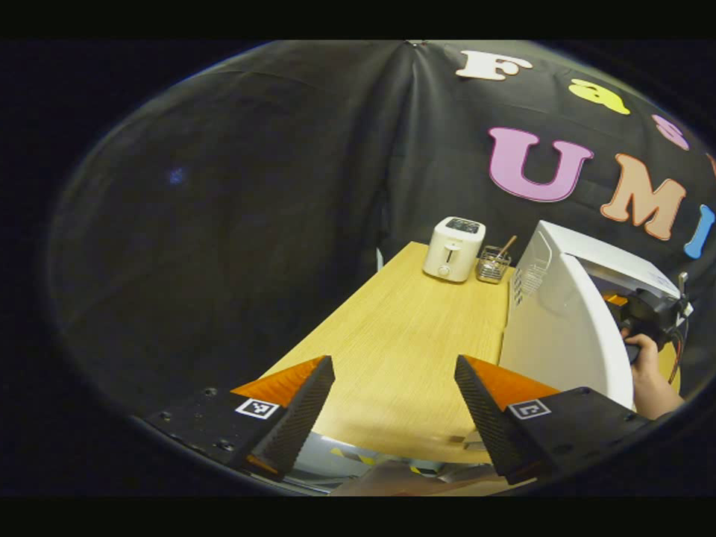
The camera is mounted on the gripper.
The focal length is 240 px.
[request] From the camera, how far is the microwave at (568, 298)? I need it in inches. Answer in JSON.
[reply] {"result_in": 8}
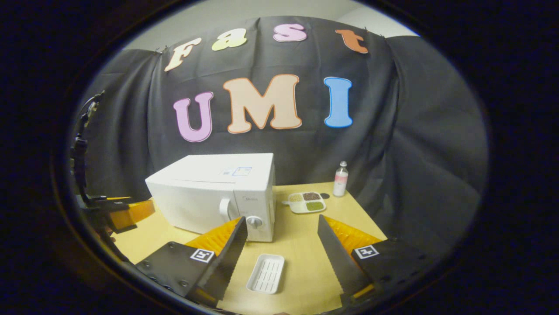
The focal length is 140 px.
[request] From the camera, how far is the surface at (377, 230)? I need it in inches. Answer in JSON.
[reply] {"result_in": 14}
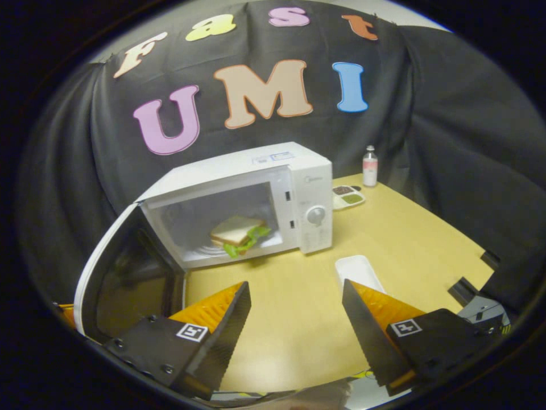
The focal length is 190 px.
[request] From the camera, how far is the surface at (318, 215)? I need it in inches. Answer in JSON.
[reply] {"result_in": 14}
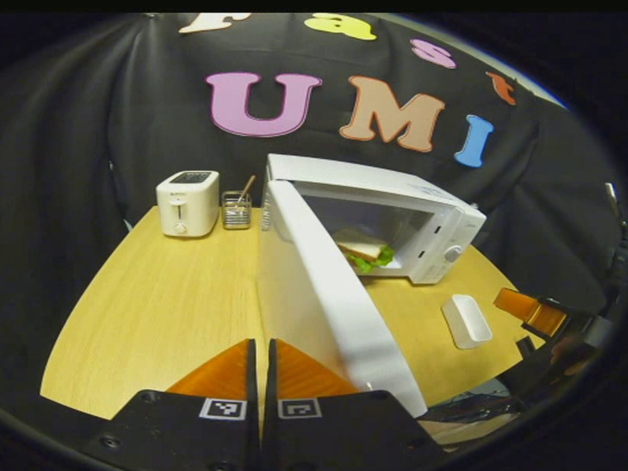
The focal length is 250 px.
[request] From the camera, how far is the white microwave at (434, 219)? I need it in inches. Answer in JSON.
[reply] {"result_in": 17}
